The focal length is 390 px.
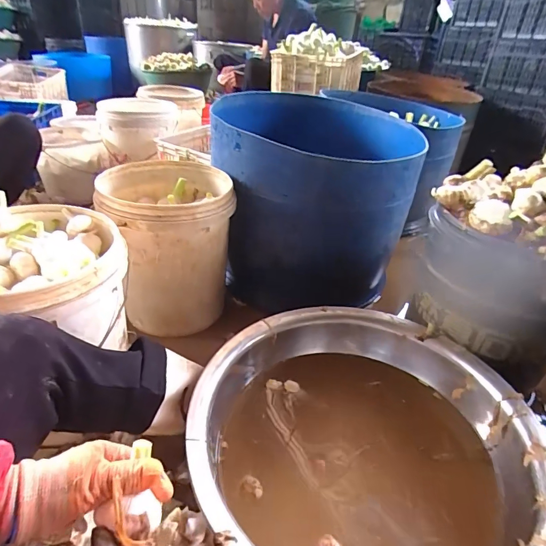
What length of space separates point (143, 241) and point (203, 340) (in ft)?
1.026

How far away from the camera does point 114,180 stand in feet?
3.284

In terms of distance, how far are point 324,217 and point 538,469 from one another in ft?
2.084

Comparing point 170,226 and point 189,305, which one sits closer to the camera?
point 170,226

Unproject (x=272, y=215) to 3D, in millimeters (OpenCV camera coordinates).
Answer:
(-1, -145, 995)

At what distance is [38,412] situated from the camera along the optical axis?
1.572 feet

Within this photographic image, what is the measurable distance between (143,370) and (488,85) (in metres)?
2.531

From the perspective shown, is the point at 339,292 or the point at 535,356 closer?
the point at 535,356

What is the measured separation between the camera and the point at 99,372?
1.888ft

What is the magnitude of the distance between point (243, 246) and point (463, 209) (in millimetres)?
569

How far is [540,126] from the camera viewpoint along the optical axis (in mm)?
2120

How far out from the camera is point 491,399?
718mm

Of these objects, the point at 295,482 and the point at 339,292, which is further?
the point at 339,292

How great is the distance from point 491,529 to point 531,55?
2388 millimetres

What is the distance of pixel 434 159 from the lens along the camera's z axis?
5.030ft

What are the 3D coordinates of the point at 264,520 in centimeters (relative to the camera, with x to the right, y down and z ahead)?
(-1.3, 37.2, 59.3)

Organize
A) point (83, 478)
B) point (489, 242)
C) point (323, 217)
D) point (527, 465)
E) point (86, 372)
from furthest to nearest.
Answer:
1. point (323, 217)
2. point (489, 242)
3. point (527, 465)
4. point (86, 372)
5. point (83, 478)

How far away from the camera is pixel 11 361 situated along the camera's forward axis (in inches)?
18.86

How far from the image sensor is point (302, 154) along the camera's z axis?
0.904 metres

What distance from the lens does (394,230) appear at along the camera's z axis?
109.9 cm

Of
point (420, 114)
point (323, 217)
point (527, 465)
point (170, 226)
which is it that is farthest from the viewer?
point (420, 114)

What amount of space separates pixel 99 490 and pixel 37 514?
0.051 metres

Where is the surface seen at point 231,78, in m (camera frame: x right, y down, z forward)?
(-0.280, -1.317, 2.670)
